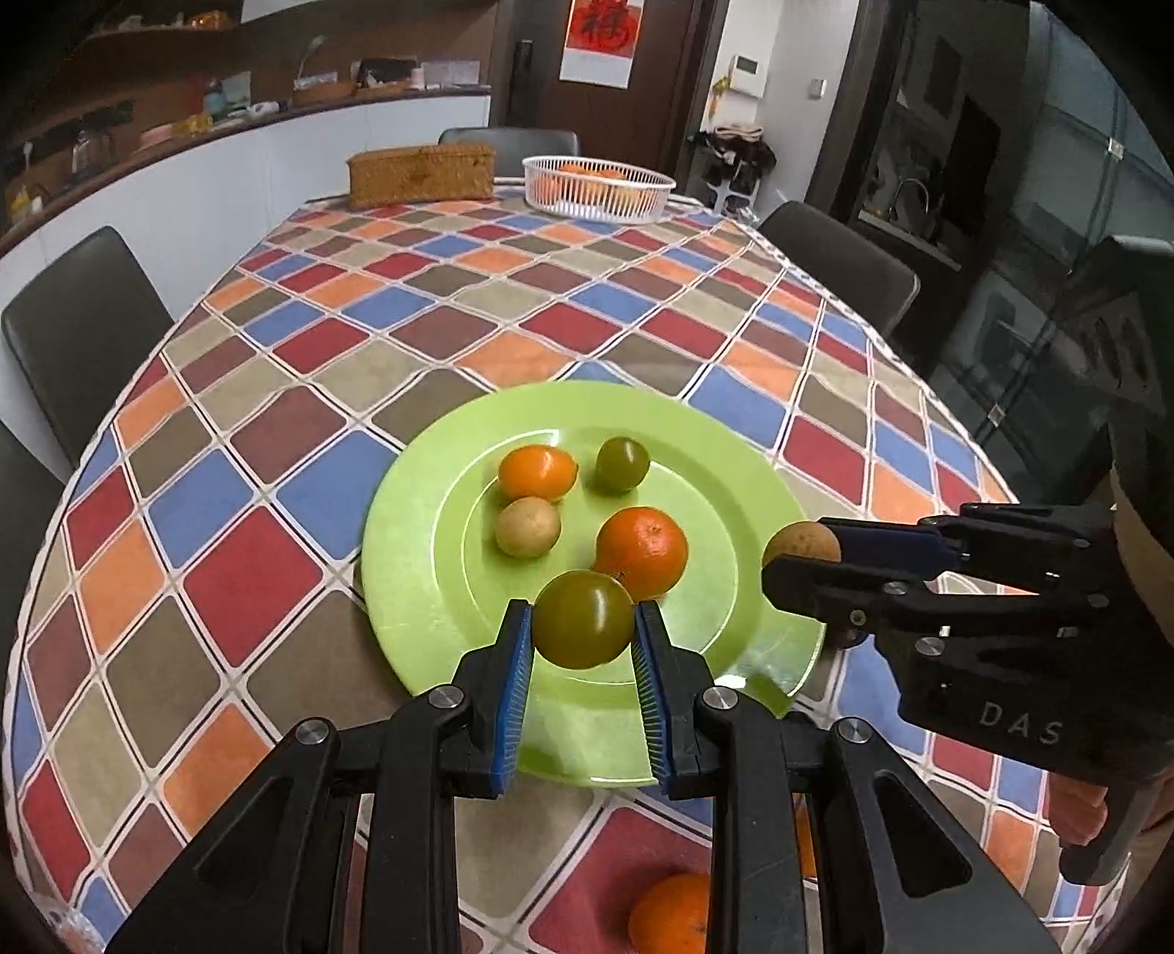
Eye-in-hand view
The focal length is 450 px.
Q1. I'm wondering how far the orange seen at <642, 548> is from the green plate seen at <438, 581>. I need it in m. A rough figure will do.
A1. Approximately 0.08 m.

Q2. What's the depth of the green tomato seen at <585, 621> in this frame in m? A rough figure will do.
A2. Estimated at 0.11 m.

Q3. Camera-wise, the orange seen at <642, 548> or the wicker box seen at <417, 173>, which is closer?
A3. The orange.

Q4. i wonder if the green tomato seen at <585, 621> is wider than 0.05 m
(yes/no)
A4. No

